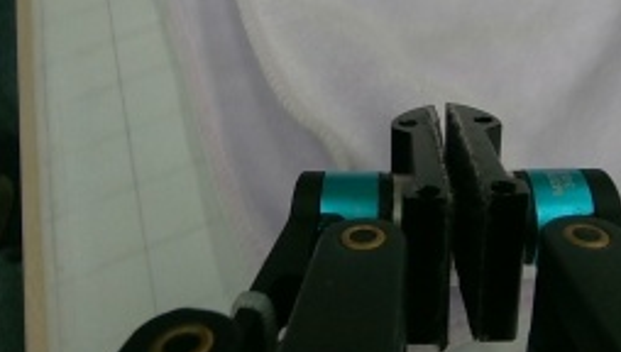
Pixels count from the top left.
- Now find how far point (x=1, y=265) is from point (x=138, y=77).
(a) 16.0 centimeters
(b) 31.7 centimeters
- (a) 16.0 centimeters
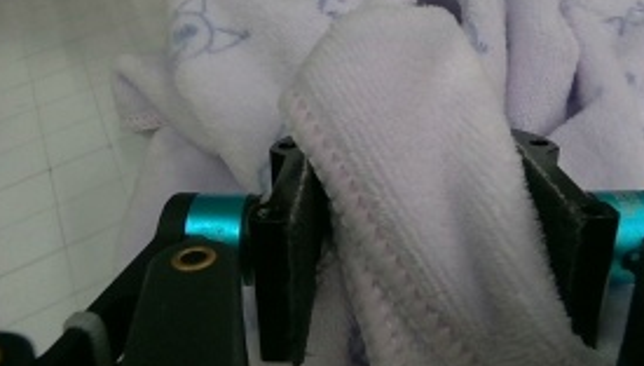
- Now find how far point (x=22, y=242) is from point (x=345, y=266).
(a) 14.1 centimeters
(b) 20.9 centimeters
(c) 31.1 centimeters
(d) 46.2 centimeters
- (a) 14.1 centimeters
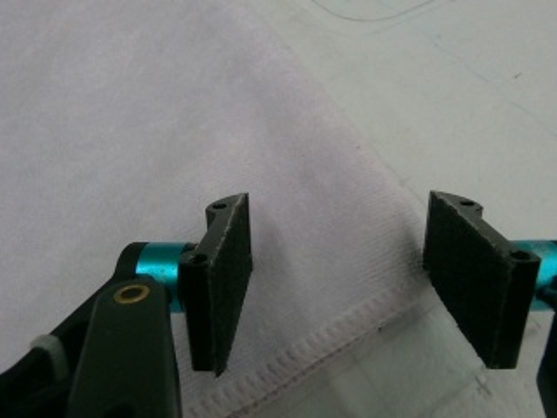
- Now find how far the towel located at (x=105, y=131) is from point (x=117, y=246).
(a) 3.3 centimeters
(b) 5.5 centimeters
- (b) 5.5 centimeters
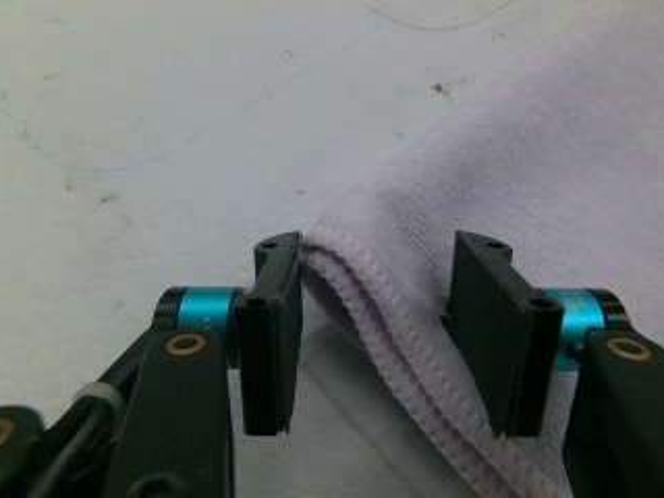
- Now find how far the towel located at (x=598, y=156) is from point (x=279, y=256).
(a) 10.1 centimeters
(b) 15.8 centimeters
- (a) 10.1 centimeters
